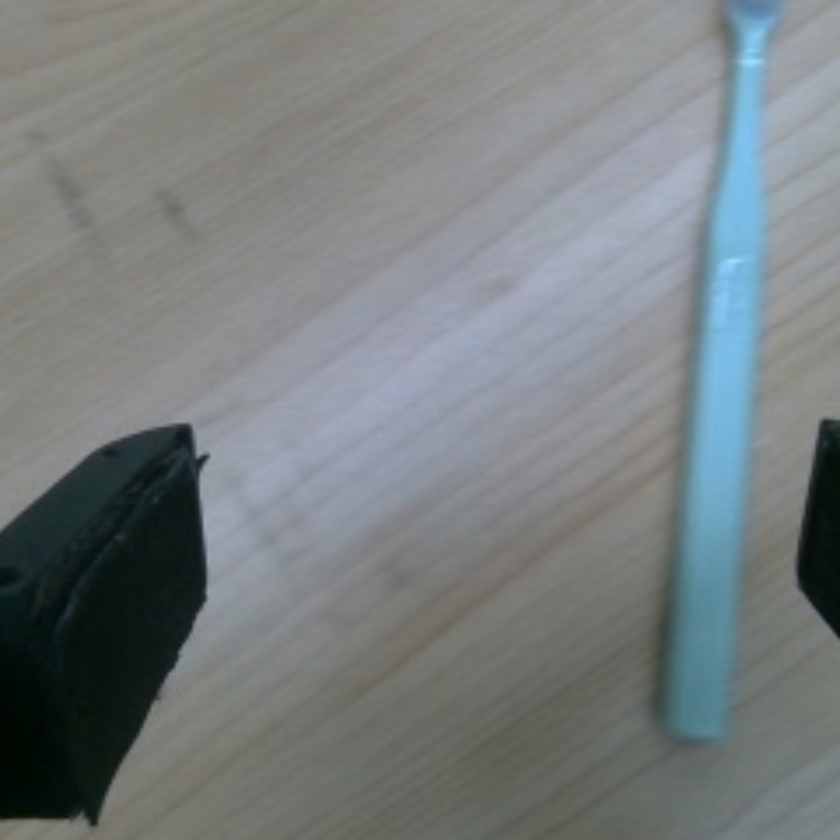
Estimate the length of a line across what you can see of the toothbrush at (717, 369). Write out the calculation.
Actual size ≈ 1.3 cm
Edge pixels: (691, 367), (754, 372)
Size in pixels = √((754 − 691)² + (372 − 367)²) = 63 px
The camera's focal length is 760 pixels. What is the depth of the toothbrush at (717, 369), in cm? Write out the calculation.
Depth = focal length × actual size ÷ size in pixels = 760 × 1.3 ÷ 63 = 15.7 cm
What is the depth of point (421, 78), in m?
0.183
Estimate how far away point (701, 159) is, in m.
0.175
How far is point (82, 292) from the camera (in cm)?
18.3
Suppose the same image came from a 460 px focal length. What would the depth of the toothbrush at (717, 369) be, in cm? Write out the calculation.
Depth = focal length × actual size ÷ size in pixels = 460 × 1.3 ÷ 63 = 9.5 cm
